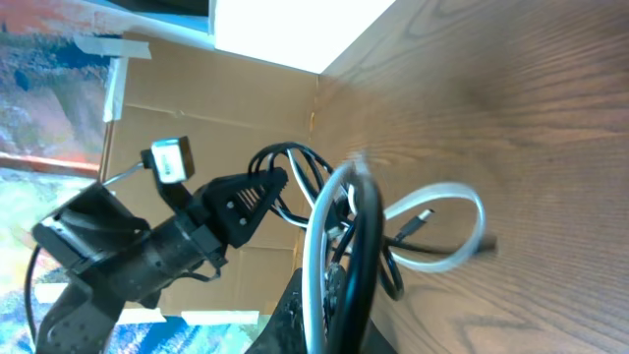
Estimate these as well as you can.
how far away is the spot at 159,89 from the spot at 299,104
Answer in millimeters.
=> They're about 427 millimeters apart.
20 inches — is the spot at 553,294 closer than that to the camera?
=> yes
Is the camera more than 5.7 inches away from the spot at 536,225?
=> yes
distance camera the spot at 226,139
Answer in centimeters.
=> Around 98.5 centimeters.
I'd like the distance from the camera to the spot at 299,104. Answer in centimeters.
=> The spot at 299,104 sits about 106.8 centimeters away.
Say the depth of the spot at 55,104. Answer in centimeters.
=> The depth is 84.5 centimeters.
